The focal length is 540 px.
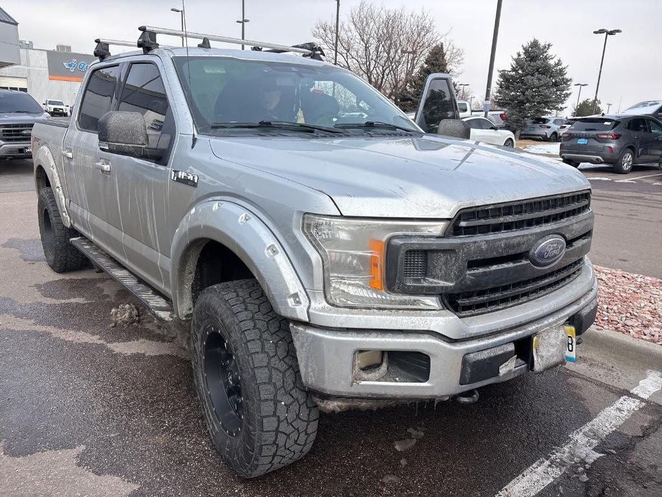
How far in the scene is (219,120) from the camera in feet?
9.63

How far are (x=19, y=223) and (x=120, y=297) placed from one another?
4.04m

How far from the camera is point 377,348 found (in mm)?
1955

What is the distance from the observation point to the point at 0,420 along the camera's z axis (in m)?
2.82

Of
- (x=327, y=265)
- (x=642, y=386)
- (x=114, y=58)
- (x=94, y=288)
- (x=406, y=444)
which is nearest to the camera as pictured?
(x=327, y=265)

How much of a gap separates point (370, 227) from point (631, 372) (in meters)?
2.65

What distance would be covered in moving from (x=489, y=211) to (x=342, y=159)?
0.65 metres

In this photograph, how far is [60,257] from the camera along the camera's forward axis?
518cm

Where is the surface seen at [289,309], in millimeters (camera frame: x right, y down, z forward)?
(-152, 226, 1997)

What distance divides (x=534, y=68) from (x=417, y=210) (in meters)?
35.2

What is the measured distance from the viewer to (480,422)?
2988 millimetres

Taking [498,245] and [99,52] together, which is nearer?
[498,245]

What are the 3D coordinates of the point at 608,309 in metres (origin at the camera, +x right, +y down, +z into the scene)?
(2.21, 0.49, 4.30)

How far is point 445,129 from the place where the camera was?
395 centimetres

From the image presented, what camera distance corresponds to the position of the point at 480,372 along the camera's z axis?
6.68 ft

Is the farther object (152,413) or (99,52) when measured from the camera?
(99,52)

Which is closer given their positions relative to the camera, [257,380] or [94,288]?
[257,380]

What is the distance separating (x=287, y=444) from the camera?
219 cm

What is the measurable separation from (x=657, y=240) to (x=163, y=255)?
664 cm

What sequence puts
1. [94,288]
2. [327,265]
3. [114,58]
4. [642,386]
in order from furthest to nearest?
[94,288]
[114,58]
[642,386]
[327,265]

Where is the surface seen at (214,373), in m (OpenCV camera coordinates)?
(-0.56, 0.60, 2.60)

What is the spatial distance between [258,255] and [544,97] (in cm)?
3503

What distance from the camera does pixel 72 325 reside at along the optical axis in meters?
4.11
